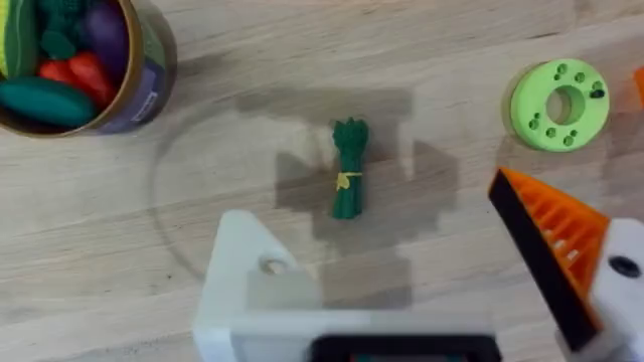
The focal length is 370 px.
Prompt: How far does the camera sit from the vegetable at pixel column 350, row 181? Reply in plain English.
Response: 0.361 m from the camera.

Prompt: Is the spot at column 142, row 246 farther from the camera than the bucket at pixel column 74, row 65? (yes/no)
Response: yes

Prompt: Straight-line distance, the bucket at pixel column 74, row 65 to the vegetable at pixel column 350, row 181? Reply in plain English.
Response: Around 0.259 m.

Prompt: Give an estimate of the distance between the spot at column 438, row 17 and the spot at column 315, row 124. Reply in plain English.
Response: I'd say 0.172 m.

